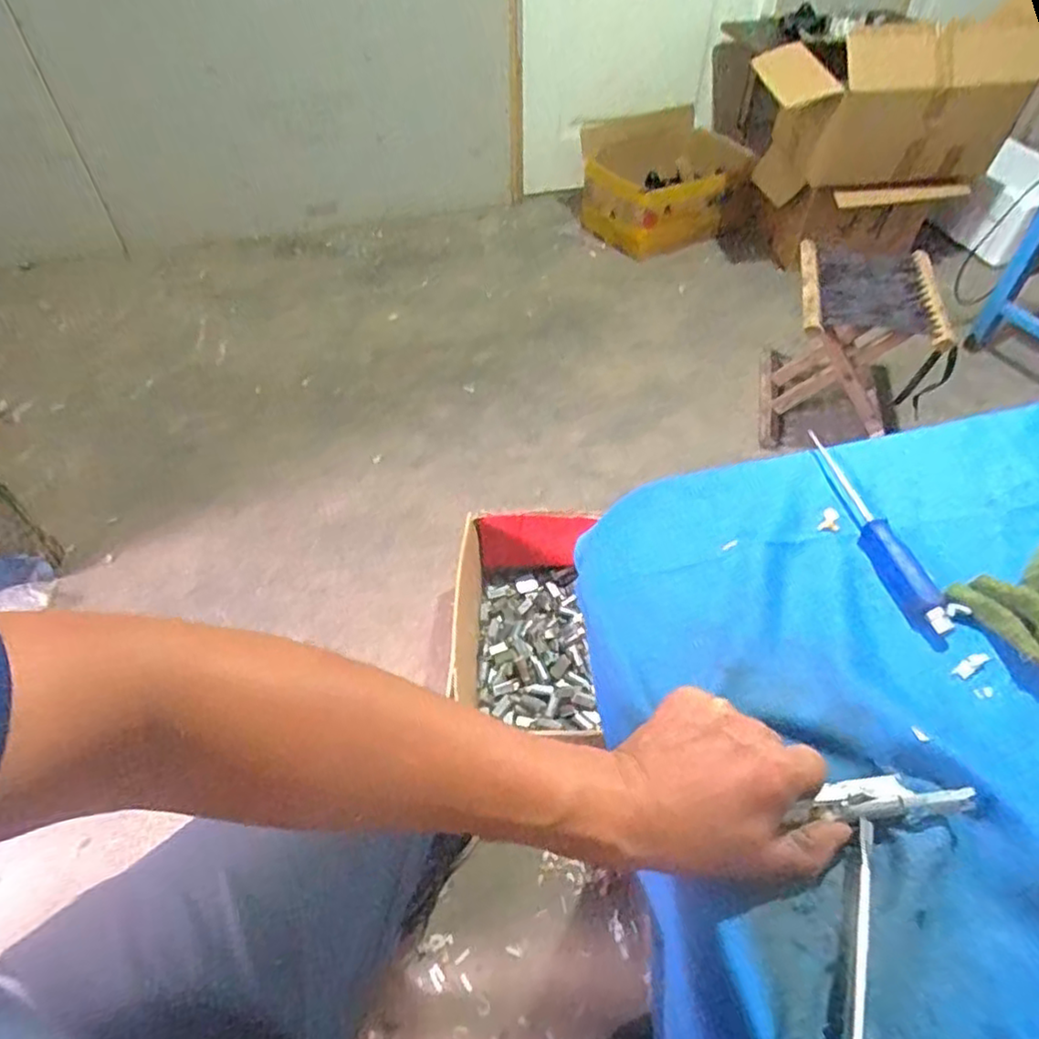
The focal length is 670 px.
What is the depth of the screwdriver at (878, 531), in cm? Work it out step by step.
Edge pixels: (808, 435), (950, 634)
Actual size across the line of sight ~ 17.6 cm
Size in pixels = sqrt((950 - 808)**2 + (634 - 435)**2) = 244 px
Distance = focal length * actual size / size in pixels = 670 * 17.6 / 244 = 48.3 cm
